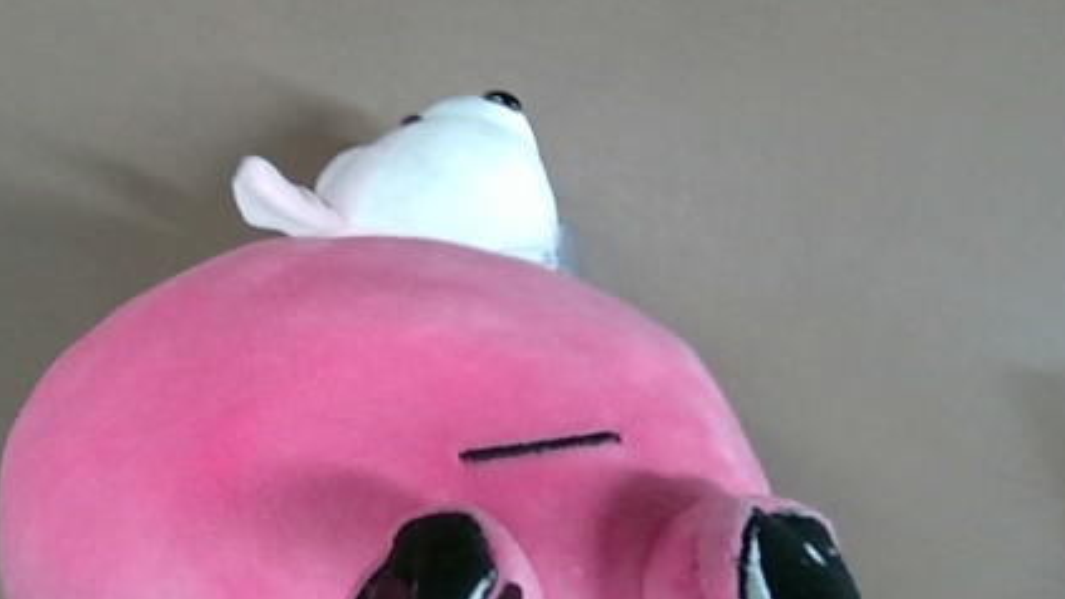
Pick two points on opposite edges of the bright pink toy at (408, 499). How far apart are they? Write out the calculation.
Actual size ≈ 16.2 cm
Opposite edges: (6, 455), (834, 546)
Size in the image = sqrt((834 - 6)^2 + (546 - 455)^2) = 833 px
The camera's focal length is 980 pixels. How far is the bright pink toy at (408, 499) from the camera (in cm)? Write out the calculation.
Depth = focal length * actual size / size in the image = 980 * 16.2 / 833 = 19.1 cm
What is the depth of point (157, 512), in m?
0.184
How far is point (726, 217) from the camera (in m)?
0.580
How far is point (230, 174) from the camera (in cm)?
48.4
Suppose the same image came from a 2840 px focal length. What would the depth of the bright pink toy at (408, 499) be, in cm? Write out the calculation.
Depth = focal length * actual size / size in the image = 2840 * 16.2 / 833 = 55.2 cm
